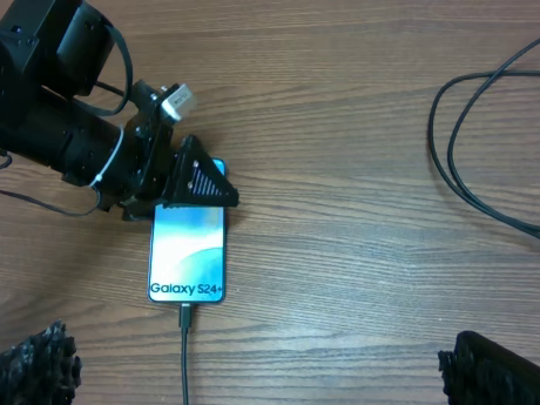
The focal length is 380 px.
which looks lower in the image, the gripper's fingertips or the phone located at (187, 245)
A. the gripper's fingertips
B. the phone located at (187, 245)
A
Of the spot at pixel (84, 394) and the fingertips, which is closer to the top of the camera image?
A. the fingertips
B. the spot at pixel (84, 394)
A
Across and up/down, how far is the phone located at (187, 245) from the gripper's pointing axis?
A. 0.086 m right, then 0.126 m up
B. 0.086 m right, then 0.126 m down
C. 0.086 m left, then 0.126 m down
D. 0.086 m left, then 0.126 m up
C
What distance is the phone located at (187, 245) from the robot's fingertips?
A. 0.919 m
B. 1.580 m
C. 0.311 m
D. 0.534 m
C
